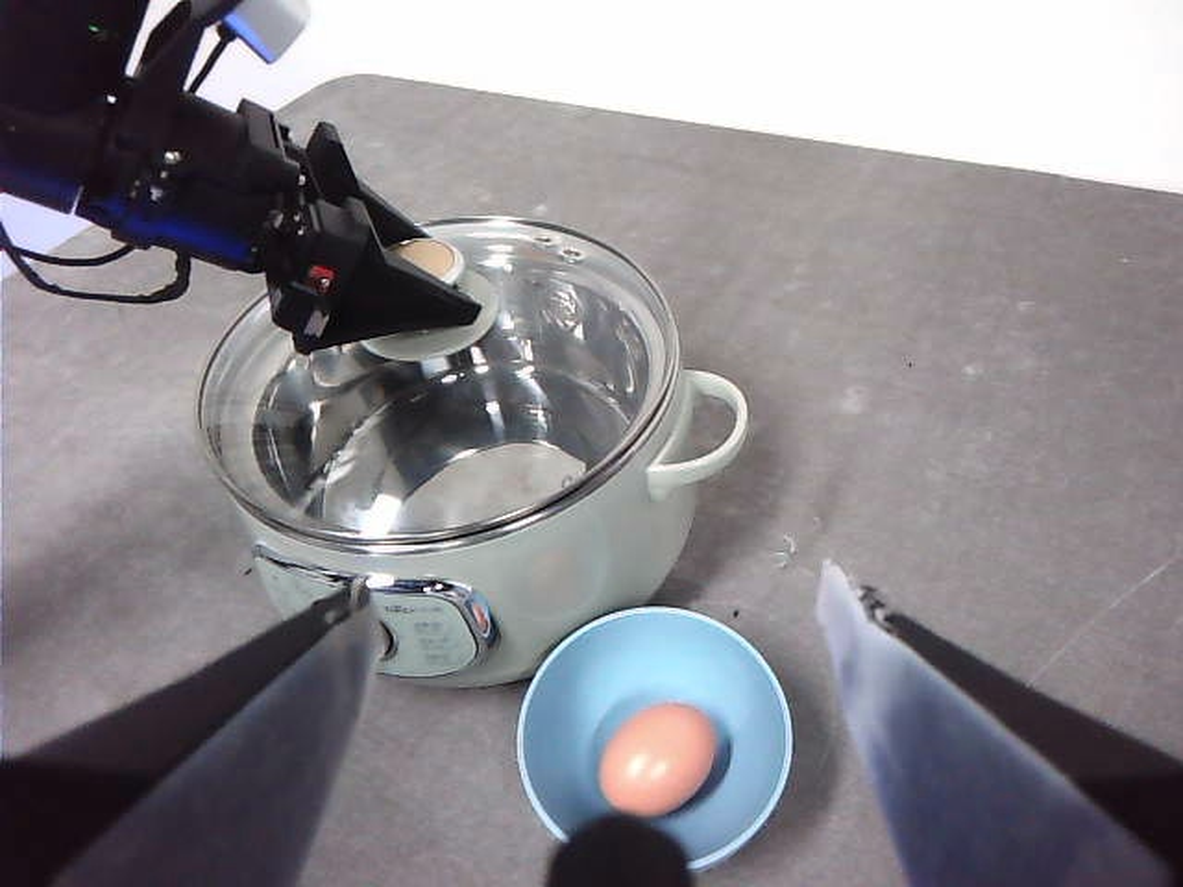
the egg seen at column 660, row 758 aperture needed: 59 mm
sensor-to-plate seen at column 557, row 710 distance: 397 mm
lens-to-egg seen at column 660, row 758 distance: 374 mm
